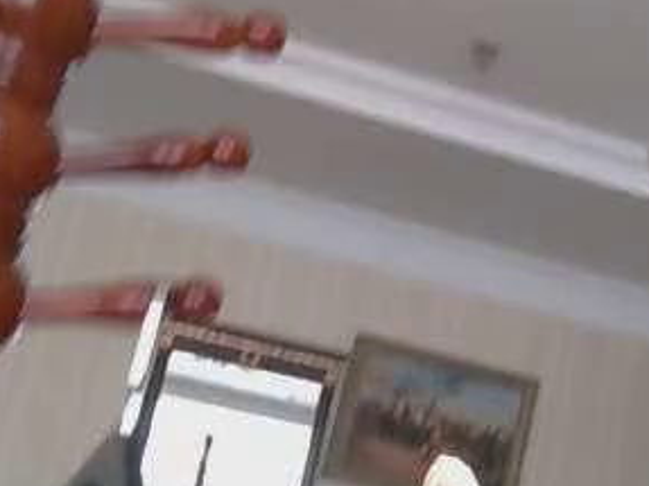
### Give the depth of the spot at (421, 403) relative to the camera. Report lengths in metres.
The camera is separated from the spot at (421, 403) by 3.65 meters.

### Give me the range from the camera to the spot at (213, 426). Report lengths in metres.
The spot at (213, 426) sits 3.49 meters from the camera.

### From where this photo was taken, how far away is the spot at (326, 134) in metres?
In camera coordinates, the spot at (326, 134) has a depth of 3.12 meters.

### camera-to-spot at (369, 319) minus camera-to-spot at (313, 107) in metres?
The spot at (369, 319) is more remote from the camera than the spot at (313, 107) by 0.78 meters.

### Check whether the spot at (618, 184) lies at a greater depth than the spot at (543, 446).
No.

